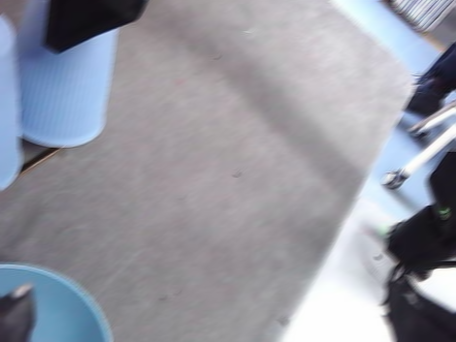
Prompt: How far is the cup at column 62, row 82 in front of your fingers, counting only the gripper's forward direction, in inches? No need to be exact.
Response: 9

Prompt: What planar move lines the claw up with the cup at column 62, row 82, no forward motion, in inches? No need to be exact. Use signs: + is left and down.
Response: +4, -1

